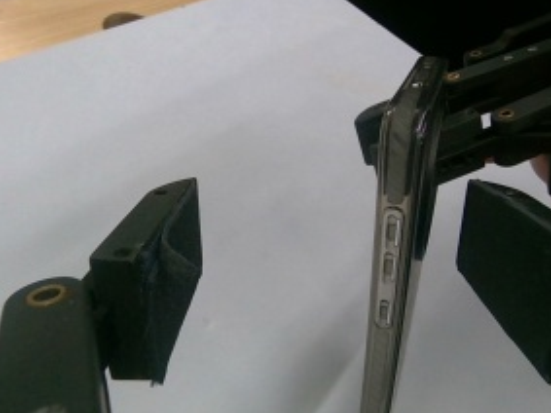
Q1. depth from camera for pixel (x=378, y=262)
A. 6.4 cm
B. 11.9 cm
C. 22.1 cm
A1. B. 11.9 cm

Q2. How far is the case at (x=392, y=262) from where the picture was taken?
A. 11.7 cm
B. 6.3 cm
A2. A. 11.7 cm

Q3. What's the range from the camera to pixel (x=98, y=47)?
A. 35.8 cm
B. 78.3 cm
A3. A. 35.8 cm

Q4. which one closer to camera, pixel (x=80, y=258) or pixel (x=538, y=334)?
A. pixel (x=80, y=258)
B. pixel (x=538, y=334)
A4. B. pixel (x=538, y=334)

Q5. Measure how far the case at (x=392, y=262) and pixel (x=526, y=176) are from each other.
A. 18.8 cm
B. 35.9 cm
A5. B. 35.9 cm

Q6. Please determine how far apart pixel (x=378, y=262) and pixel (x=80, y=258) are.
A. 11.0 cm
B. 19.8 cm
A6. B. 19.8 cm

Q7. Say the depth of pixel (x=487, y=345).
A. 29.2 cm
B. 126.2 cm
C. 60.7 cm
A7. A. 29.2 cm

